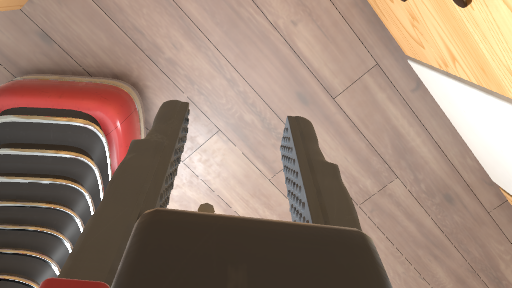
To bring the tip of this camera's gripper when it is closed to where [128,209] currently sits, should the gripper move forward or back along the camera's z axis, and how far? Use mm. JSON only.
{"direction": "back", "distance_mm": 72}

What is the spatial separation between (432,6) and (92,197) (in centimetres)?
96.8

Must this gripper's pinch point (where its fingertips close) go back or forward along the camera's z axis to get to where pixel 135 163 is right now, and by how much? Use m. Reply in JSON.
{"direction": "back", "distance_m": 0.054}

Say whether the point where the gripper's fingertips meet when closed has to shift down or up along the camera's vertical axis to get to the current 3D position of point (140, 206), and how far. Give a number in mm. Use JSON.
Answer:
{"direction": "down", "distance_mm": 23}

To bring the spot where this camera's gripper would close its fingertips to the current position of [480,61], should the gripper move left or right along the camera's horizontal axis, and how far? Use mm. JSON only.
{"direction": "right", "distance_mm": 442}

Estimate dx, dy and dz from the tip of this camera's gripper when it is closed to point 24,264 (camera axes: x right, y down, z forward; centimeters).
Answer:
(-49.3, 26.9, 67.5)

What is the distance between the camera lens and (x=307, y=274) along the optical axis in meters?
0.043

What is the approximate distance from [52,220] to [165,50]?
64.4 cm

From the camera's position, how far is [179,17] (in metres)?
1.273

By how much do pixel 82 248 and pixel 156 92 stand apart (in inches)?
52.47

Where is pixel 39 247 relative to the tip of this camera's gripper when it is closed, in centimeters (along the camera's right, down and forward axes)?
(-49.1, 24.6, 73.0)

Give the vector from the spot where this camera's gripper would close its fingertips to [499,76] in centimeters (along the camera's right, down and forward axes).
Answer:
(46.3, -11.8, 55.9)

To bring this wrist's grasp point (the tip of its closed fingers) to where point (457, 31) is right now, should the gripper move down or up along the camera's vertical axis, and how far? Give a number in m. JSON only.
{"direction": "up", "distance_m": 0.207}

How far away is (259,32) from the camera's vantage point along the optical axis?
130.2 cm

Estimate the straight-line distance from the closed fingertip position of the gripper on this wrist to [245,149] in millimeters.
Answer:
1292

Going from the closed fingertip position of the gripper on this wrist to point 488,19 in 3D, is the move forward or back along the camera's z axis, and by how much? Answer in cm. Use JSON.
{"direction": "forward", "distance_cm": 44.0}

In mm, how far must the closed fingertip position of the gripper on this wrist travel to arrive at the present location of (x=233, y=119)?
1250

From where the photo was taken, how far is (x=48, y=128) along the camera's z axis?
1.101 m

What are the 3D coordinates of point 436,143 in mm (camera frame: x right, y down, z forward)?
(689, -2, 1487)

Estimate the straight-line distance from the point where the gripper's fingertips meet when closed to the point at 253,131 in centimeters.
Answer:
126.7
